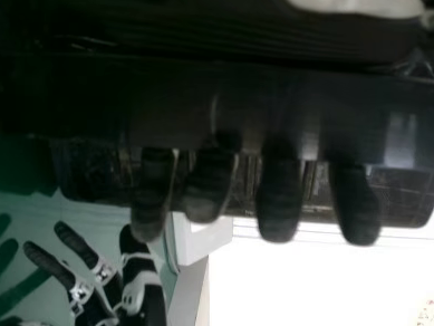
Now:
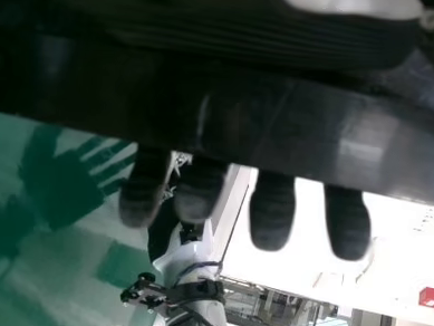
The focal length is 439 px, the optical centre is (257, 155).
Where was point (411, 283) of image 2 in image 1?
out of view
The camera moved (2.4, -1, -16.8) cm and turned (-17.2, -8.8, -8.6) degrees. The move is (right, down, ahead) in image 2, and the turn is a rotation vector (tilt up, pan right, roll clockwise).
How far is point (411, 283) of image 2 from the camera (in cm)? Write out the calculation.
Match in image 1: out of view, so can't triangulate
Depth: about 114.4 cm
